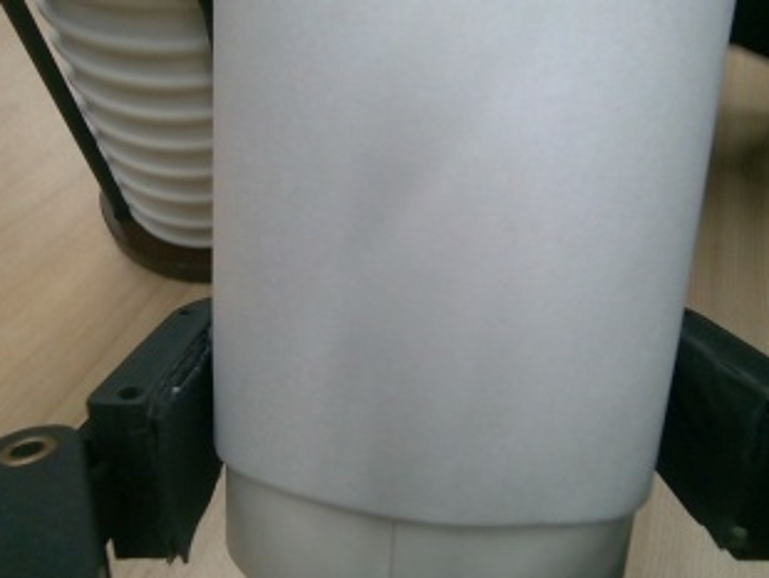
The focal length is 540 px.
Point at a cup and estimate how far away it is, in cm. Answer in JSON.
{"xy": [465, 249], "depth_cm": 5.6}
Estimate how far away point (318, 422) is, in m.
0.063
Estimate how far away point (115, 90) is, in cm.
17.5
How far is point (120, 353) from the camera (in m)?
0.209
